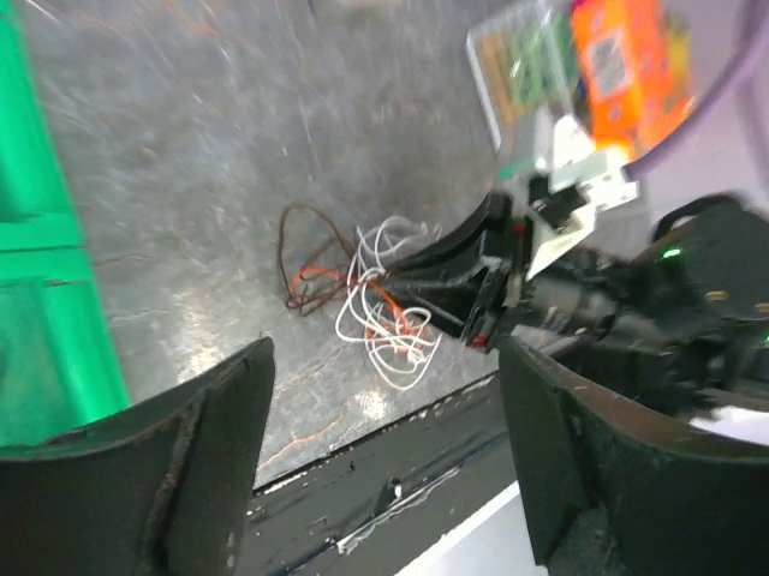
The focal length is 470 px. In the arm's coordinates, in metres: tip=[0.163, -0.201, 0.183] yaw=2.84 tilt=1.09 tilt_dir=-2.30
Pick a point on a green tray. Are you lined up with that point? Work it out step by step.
Green tray: at (60, 371)
Spot straight below the gripper: (207, 337)
Gap right in the picture ≈ -0.076 m
Gap up in the picture ≈ -0.012 m
Picture right, in the arm's axes = (cos(yaw), sin(yaw)) = (cos(2.84), sin(2.84)) = (-0.955, 0.297)
Picture up, in the arm's axes = (-sin(yaw), cos(yaw)) = (-0.297, -0.955)
Move = gap right * picture right + gap up * picture up = -0.076 * (-0.955, 0.297) + (-0.012) * (-0.297, -0.955) = (0.076, -0.011) m
New position = tip + move = (0.163, -0.201) + (0.076, -0.011) = (0.239, -0.212) m
Length of the move = sqrt(0.076^2 + (-0.011)^2) = 0.077 m
Lined up (within 0.02 m)? 0.077 >= 0.02, so no
